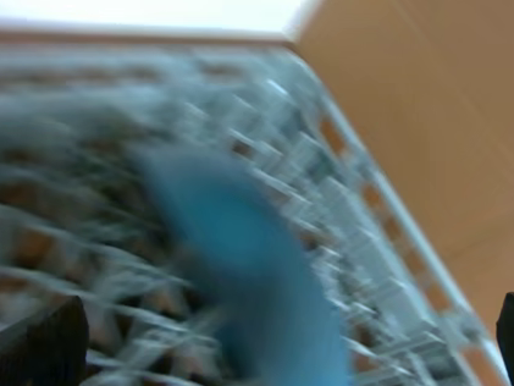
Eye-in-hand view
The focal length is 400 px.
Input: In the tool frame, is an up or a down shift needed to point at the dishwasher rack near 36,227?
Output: Down.
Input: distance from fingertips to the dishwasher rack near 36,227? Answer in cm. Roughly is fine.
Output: Roughly 28 cm.
